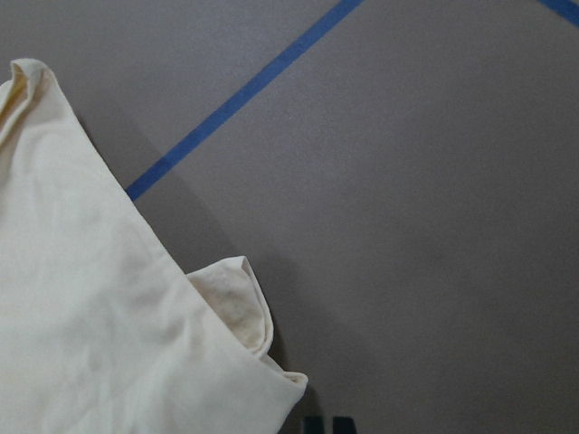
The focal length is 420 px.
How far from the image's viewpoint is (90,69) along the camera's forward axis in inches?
10.85

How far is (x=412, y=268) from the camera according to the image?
0.646ft

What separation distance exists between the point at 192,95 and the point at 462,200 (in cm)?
16.4

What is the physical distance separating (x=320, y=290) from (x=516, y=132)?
0.401 feet

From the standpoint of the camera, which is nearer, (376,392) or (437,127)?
(376,392)

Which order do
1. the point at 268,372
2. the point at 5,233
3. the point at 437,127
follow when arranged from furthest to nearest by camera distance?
1. the point at 5,233
2. the point at 437,127
3. the point at 268,372

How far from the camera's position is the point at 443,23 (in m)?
0.227

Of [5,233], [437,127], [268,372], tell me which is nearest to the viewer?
[268,372]

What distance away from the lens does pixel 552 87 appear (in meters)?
0.205

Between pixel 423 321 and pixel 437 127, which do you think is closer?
pixel 423 321

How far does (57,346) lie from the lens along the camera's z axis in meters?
0.210

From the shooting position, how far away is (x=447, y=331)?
0.612ft

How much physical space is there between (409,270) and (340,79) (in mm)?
111

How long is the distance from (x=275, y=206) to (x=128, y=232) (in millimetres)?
76

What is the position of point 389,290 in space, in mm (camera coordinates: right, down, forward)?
(46, 35, 197)

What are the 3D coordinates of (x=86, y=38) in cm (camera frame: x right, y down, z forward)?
(-13.9, -12.1, 28.4)

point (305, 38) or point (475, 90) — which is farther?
point (305, 38)

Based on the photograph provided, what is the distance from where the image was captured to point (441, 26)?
8.93 inches

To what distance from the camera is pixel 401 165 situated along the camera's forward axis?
0.693 ft

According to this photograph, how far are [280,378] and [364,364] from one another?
1.60 inches

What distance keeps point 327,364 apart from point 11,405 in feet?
0.537

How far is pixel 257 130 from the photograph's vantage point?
23.5 centimetres

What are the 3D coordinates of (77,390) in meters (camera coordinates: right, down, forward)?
(-0.104, 0.085, 0.203)
